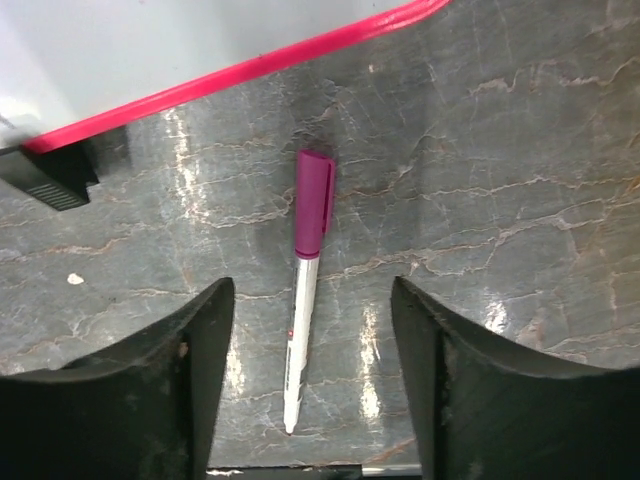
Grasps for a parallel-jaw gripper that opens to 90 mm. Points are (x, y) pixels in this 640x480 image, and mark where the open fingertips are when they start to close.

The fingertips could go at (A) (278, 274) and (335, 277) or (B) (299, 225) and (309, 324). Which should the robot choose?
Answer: A

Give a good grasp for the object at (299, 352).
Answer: [[253, 279], [354, 293]]

